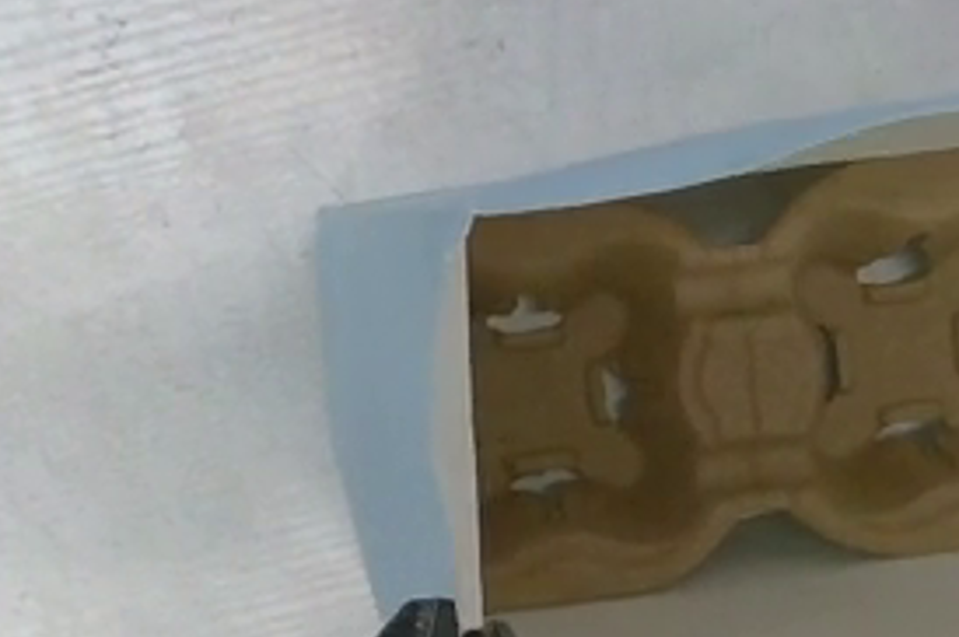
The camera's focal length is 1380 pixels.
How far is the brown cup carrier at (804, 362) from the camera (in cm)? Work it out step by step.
Actual size ≈ 8.8 cm
Endpoints: (784, 212), (828, 538)
Apparent size = √((828 − 784)² + (538 − 212)²) = 329 px
Distance = focal length × actual size ÷ apparent size = 1380 × 8.8 ÷ 329 = 36.9 cm
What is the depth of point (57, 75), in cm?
36.9
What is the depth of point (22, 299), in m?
0.379
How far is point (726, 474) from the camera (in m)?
0.363
